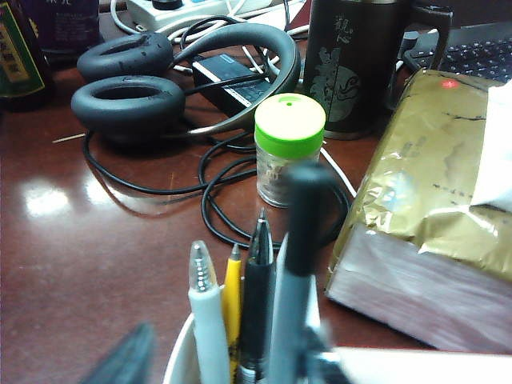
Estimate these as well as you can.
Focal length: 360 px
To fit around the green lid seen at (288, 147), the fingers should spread 5 cm.
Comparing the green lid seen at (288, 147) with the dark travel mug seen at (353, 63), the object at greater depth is the dark travel mug.
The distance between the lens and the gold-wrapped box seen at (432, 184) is 19 cm.
